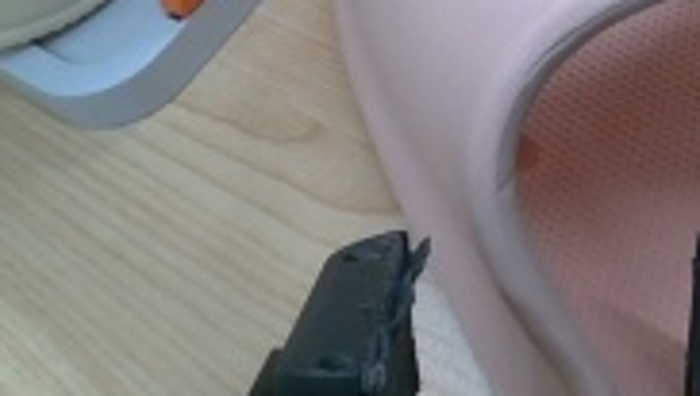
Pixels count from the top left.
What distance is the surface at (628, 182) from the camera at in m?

about 0.159 m

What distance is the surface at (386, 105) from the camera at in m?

about 0.170 m

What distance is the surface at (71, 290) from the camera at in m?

about 0.192 m

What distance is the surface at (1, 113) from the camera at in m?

about 0.229 m

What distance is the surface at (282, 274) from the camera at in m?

about 0.176 m

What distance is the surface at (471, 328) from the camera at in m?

about 0.152 m

